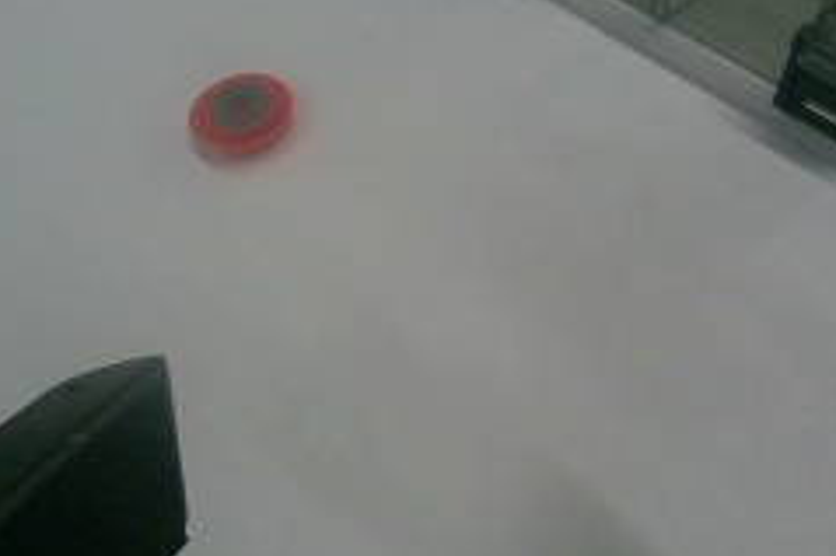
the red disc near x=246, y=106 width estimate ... 2.8cm
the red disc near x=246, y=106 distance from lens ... 21.2cm
